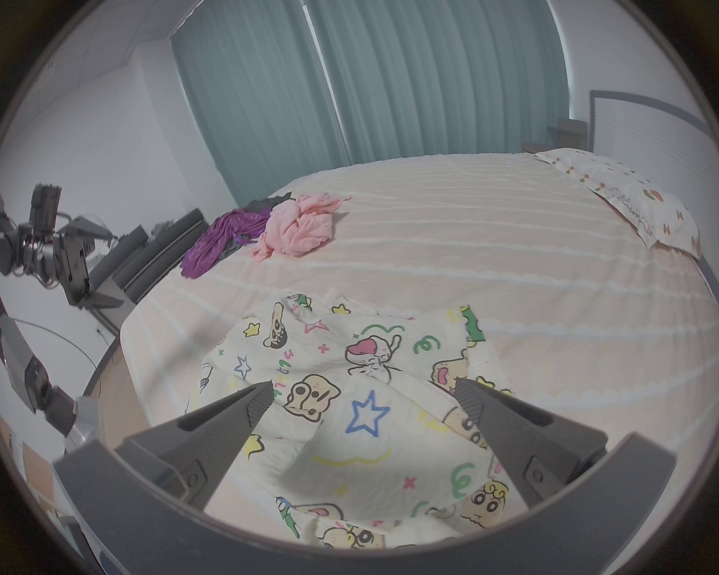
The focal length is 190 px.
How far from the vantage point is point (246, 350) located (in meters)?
0.183

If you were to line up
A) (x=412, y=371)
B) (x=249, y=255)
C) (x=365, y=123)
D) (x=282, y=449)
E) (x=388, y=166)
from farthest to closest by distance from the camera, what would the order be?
(x=365, y=123) > (x=388, y=166) > (x=249, y=255) > (x=412, y=371) > (x=282, y=449)

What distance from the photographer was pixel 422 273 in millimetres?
268

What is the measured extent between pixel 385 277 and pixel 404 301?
0.179ft

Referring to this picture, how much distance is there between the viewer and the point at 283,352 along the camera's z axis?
165mm

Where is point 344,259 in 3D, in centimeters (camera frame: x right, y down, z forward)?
(-2.7, -5.0, 34.0)

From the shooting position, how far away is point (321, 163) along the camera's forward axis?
1.495 meters

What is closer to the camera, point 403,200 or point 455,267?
point 455,267

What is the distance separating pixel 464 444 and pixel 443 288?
0.603ft

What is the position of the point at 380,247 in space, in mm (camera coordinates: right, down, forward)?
(37, -73, 342)

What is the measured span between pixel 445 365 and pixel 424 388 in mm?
43

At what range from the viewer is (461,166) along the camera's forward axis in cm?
66.0

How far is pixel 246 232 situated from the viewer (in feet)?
1.817

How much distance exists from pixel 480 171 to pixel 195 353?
96.1 cm

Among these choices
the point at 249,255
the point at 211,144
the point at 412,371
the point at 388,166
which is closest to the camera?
the point at 412,371

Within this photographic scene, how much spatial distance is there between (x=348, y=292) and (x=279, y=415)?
0.593 ft

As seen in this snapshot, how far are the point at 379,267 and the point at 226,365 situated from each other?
242 millimetres

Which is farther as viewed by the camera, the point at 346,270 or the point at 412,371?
the point at 346,270

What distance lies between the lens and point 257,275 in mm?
387

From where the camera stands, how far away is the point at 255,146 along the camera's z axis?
149.6cm

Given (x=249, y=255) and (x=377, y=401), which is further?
(x=249, y=255)

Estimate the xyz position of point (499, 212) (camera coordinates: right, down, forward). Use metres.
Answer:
(0.298, -0.160, 0.340)

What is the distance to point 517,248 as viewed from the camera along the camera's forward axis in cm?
25.3
